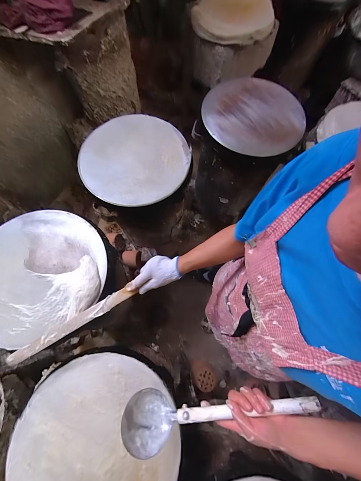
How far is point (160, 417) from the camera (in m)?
0.341
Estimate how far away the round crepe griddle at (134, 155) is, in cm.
74.0
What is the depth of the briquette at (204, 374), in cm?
106.9
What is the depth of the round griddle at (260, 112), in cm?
79.5
